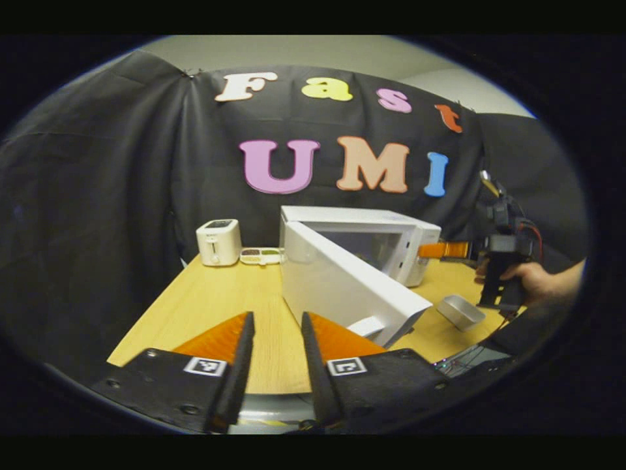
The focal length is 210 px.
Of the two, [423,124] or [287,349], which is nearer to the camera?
[287,349]

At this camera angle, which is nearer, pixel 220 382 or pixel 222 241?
pixel 220 382

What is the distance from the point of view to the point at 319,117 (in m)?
0.740

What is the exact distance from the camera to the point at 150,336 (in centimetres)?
26.7

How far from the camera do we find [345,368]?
0.243 feet

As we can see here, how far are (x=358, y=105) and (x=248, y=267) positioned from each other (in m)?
0.926

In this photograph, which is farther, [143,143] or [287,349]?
[143,143]

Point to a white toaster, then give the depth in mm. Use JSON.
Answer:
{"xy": [219, 241], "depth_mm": 606}

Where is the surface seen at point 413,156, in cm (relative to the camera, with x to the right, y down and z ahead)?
(50.8, -42.8, 86.8)

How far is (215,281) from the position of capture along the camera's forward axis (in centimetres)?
56.1

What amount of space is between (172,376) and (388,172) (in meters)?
0.985

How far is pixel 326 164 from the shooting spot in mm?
803

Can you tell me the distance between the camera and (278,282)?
2.005ft

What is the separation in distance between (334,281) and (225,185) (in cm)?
69.0

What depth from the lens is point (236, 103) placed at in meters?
0.659

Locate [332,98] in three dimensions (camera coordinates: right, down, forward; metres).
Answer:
(0.119, -0.672, 0.730)

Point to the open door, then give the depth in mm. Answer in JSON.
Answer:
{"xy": [349, 287], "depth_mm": 225}

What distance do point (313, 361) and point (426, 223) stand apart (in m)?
0.566

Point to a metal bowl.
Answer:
(460, 311)

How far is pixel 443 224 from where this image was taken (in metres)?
0.902
